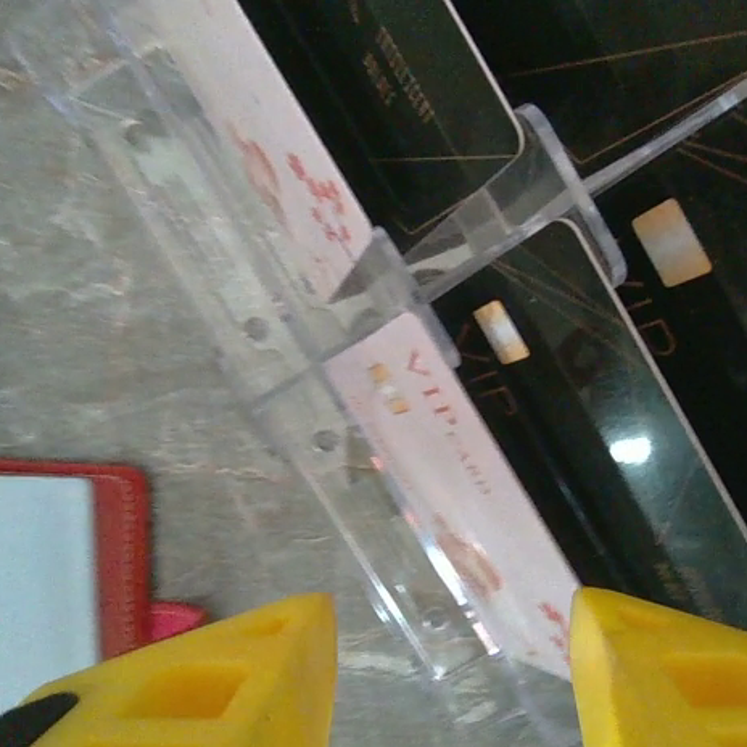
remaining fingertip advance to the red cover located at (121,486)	3.1 inches.
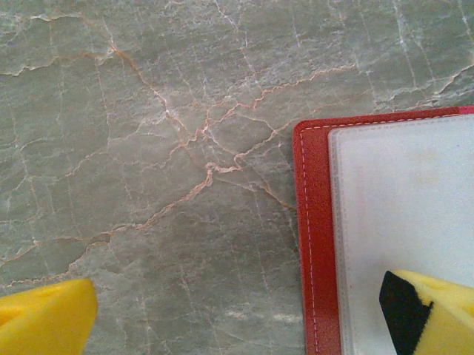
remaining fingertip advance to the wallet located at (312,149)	1.5 inches.
